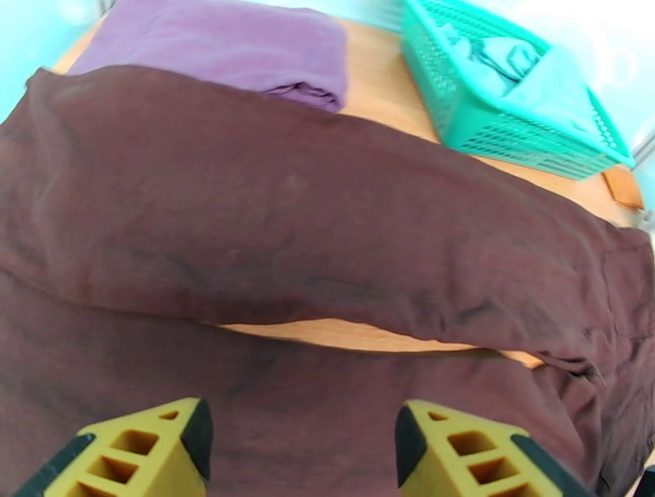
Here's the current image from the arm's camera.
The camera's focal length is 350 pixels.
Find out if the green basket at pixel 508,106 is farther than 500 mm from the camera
no
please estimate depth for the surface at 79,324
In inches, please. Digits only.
7.8
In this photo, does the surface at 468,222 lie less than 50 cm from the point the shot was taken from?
yes
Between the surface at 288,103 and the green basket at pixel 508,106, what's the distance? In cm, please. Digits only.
19.1
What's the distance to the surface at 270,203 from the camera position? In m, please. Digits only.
0.265
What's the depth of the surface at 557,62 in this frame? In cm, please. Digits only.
30.4
